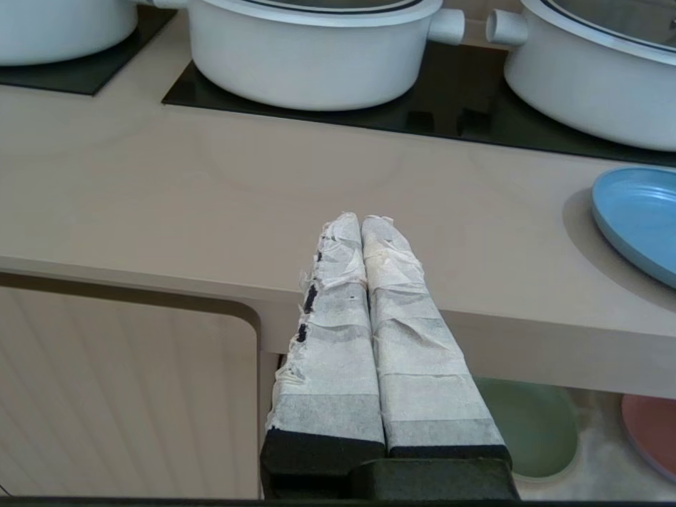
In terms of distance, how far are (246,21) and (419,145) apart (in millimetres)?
232

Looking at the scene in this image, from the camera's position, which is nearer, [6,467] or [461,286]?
[461,286]

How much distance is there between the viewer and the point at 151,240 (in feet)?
1.208

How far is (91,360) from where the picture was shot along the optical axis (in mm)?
421

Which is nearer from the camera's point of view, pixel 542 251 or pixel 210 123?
pixel 542 251

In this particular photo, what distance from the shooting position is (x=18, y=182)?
1.313 ft

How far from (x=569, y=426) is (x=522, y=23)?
2.043 feet

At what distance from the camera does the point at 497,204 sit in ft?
1.540

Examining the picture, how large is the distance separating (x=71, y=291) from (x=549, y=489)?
2.319 ft

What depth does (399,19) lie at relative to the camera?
19.71 inches

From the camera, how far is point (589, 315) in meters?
0.370

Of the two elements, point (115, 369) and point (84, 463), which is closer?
point (115, 369)

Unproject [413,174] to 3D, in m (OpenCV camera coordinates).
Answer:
(0.079, -0.083, 0.490)

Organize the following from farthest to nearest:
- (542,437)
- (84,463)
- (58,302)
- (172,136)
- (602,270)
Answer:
(542,437) > (84,463) > (172,136) > (602,270) > (58,302)

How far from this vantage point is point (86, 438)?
0.534 meters

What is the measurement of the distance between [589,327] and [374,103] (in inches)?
13.98

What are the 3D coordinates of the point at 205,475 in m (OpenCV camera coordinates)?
(-0.175, 0.293, 0.593)

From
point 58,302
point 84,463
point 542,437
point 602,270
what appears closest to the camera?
point 58,302

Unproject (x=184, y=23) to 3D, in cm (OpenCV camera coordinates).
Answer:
(-24.4, -36.5, 72.3)

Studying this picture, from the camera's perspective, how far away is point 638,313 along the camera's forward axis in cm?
38.0

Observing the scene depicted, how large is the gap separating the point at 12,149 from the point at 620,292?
57.6cm

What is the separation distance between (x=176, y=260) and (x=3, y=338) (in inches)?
7.87

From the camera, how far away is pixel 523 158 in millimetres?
546
